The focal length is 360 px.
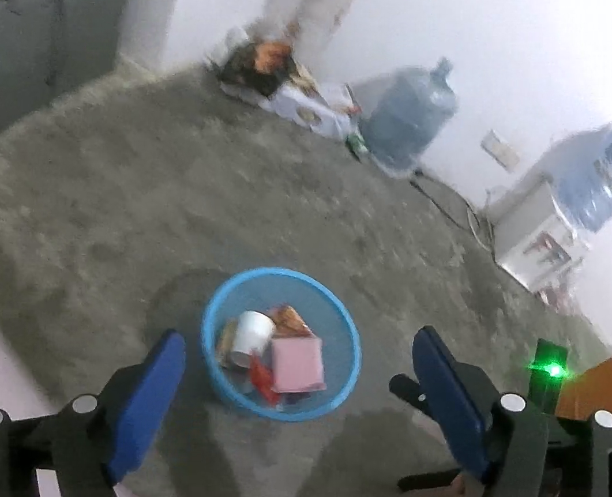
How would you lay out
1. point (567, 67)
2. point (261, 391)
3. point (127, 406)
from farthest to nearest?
point (567, 67) > point (261, 391) > point (127, 406)

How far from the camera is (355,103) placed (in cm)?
138.1

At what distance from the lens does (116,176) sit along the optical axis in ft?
2.675

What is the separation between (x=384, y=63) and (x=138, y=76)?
3.114 ft

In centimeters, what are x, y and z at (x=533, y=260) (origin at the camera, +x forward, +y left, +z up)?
(124.5, -93.7, -5.4)

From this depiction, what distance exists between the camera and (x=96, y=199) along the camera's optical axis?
752 millimetres

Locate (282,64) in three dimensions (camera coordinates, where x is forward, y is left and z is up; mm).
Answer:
(1109, 78, 633)

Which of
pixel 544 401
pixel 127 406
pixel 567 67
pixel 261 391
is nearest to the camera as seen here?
pixel 127 406

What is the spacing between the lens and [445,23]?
105.8cm

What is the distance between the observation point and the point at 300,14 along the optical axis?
3.712ft

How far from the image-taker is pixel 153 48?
3.417ft

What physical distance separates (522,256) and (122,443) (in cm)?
151.2

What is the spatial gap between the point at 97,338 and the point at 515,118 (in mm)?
1544

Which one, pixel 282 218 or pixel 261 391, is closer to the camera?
pixel 261 391

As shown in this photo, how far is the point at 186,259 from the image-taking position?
0.774 m

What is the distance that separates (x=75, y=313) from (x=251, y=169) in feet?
2.104

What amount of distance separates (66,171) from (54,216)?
14.9 cm

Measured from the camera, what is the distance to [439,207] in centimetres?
135.1

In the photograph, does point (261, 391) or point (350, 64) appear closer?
point (261, 391)

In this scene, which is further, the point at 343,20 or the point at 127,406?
the point at 343,20

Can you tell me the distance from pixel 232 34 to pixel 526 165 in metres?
1.362

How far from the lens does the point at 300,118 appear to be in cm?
125.5

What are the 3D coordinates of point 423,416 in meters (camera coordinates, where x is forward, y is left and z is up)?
(0.782, -0.294, -0.420)
